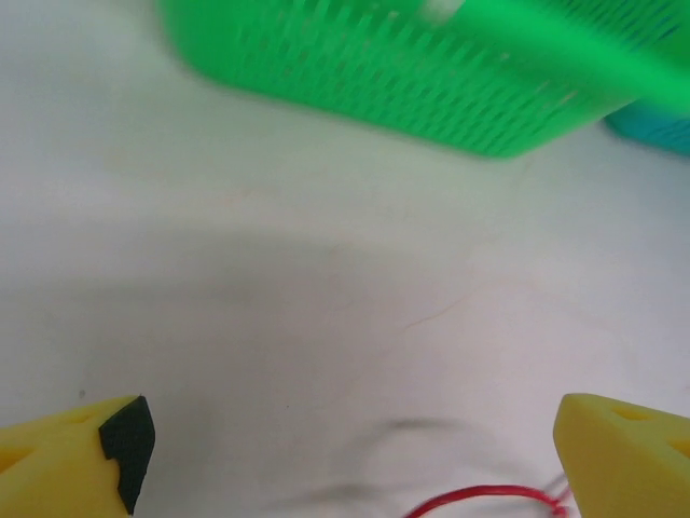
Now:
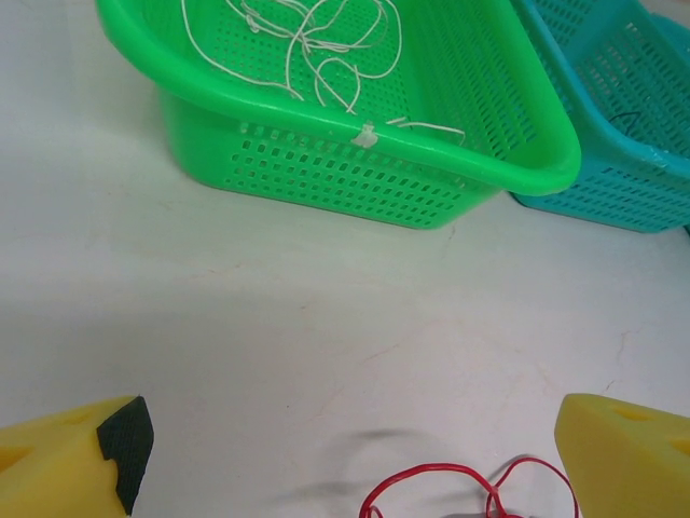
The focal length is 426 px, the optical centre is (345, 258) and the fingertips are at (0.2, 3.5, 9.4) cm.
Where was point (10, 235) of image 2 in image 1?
out of view
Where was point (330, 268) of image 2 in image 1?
[368, 202]
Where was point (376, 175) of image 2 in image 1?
[445, 75]
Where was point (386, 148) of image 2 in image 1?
[468, 29]
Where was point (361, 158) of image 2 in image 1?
[427, 46]
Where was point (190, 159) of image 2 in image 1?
[189, 39]
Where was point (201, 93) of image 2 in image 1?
out of view
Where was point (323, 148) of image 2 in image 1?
[372, 27]
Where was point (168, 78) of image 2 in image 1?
out of view
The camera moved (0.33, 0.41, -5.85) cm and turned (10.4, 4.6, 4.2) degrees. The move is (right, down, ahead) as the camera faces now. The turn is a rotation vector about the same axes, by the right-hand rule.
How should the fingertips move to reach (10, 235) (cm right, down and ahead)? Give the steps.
Match in image 1: out of view, so can't triangulate
Depth: about 19.4 cm
Right of the camera: about -15.5 cm
Down from the camera: about -1.0 cm
From the fingertips = (right, down, depth) - fingertips = (-15.5, -1.0, 19.4) - (0.2, 3.5, 9.4) = (-15.7, -4.5, 10.0) cm
Between the fingers? no
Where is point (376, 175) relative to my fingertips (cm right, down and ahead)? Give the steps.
Match in image 1: (445, 75)
Lens distortion: small
With the camera's turn undone = (445, 75) rotated by (-10.4, -4.6, -4.2) degrees = (395, 158)
Disparity in x = 395 - 376 = 19 px
Pixels from centre = 395 - 345 = 50 px
Depth = (focal length * move right - pixels from centre * move ahead) / disparity = (426 * 0.33 - 50 * (-5.85)) / 19 = (140.58 - (-292.5)) / 19 = 433.08 / 19 = 22.8 cm
Right of the camera = (x - centre x) * depth / focal length = (376 - 345) * 22.8 / 426 = 1.7 cm
Down from the camera = (y - centre y) * depth / focal length = (175 - 258) * 22.8 / 426 = -4.4 cm
From the fingertips = (right, down, depth) - fingertips = (1.7, -4.4, 22.8) - (0.2, 3.5, 9.4) = (1.5, -7.9, 13.4) cm
Between the fingers? no
